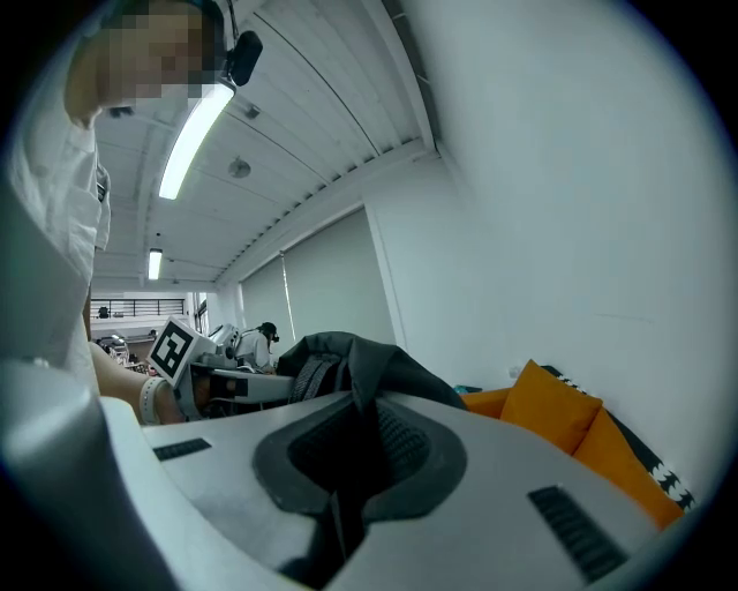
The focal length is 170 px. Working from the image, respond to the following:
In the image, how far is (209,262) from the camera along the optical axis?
2.863 meters

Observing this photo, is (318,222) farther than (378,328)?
Yes

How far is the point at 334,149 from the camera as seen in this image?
5.027 ft

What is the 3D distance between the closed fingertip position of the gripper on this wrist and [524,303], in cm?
122.7

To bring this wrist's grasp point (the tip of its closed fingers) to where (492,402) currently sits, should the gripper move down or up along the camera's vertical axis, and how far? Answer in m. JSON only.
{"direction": "down", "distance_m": 0.494}

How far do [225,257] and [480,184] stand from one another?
4.267 meters

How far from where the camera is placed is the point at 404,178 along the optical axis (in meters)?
1.687

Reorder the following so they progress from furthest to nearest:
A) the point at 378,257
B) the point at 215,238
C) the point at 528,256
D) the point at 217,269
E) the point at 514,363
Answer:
1. the point at 217,269
2. the point at 215,238
3. the point at 378,257
4. the point at 514,363
5. the point at 528,256

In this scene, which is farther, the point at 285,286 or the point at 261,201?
the point at 285,286

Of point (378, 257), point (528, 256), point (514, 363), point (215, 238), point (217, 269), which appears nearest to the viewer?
point (528, 256)

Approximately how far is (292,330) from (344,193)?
212.8 centimetres

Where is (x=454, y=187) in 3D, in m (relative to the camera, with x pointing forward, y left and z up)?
(1.451, -0.847, 1.096)

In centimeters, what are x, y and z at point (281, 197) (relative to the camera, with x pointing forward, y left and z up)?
(203.4, 119.2, 136.6)

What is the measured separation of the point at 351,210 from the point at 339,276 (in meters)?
0.869

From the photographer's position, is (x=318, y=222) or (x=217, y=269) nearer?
(x=318, y=222)

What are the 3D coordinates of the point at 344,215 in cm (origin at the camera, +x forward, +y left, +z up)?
(214.9, 33.1, 109.1)

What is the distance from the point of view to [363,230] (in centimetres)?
202.2

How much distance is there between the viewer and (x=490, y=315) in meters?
1.311

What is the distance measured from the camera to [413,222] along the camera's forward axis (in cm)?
164.9

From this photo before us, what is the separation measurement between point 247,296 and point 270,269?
1.033 meters

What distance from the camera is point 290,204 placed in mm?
2216

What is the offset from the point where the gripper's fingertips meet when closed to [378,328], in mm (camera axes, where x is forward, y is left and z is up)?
(1805, -112, -285)

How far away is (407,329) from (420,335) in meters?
0.137

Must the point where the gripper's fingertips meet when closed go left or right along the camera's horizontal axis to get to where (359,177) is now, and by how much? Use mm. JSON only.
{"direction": "left", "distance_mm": 115}

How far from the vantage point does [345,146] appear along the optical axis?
151.7cm

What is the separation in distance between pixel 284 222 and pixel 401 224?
185.1 cm

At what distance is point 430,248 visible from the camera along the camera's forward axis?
5.157 ft
